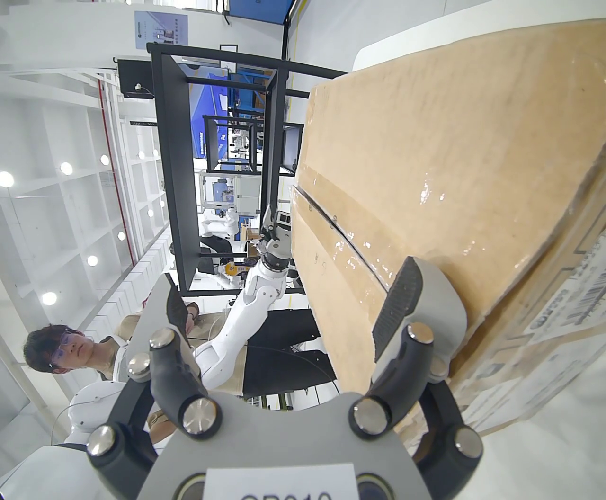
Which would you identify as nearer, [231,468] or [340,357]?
[231,468]

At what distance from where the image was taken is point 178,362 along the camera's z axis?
69 millimetres

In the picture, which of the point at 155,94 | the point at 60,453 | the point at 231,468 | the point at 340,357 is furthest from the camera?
the point at 155,94

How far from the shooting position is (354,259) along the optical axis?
0.163 metres

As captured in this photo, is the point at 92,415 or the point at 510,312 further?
the point at 92,415

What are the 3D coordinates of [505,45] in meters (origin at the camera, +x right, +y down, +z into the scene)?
(0.066, -0.065, 0.061)

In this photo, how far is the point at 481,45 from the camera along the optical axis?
69 mm

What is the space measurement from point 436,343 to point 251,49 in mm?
3607

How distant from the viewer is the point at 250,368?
0.884m

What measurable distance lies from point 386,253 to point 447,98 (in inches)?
3.00

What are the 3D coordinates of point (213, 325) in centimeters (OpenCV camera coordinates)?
(-36.0, 33.4, 100.5)

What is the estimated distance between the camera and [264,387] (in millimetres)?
896

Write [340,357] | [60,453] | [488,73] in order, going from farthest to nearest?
[60,453], [340,357], [488,73]

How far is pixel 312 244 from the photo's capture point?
0.836ft

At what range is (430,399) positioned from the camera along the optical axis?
7.2cm

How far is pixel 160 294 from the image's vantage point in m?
0.097

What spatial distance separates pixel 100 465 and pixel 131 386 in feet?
0.074

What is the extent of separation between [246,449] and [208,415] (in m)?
0.012

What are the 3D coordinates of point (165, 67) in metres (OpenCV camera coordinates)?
(-0.346, -0.487, 0.573)

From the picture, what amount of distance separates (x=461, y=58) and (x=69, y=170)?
5671 millimetres

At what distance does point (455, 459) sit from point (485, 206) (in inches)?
2.87

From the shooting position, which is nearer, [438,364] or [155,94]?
[438,364]

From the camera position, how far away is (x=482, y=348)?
0.251 feet
